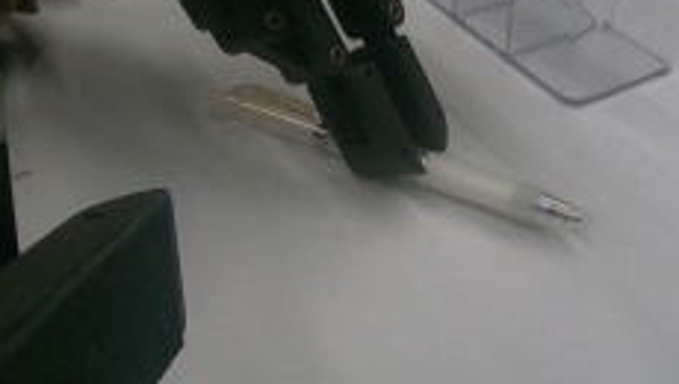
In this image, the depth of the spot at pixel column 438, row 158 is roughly 0.212 m.
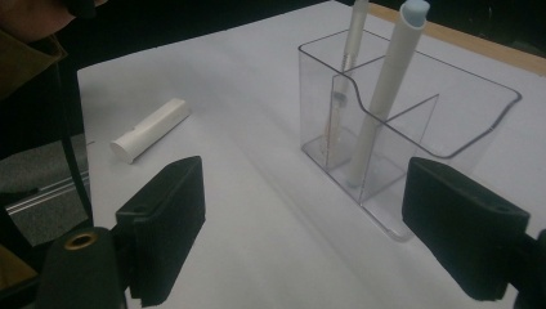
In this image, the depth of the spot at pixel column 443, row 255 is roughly 0.080 m.
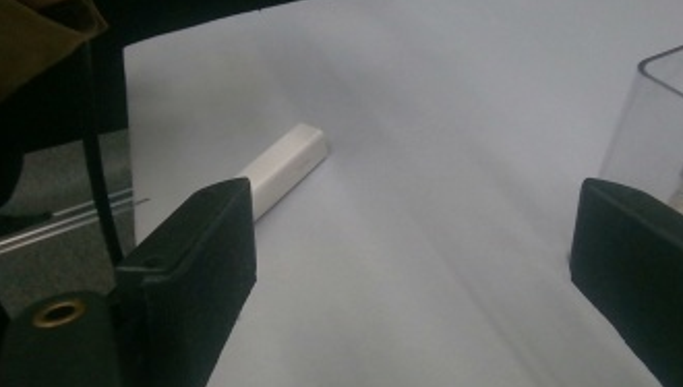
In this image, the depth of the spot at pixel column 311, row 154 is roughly 0.257 m.
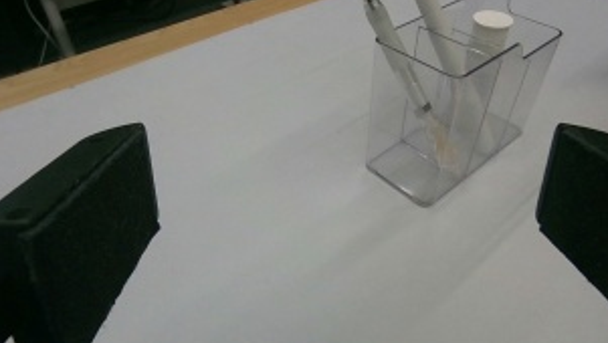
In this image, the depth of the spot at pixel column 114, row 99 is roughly 0.402 m.
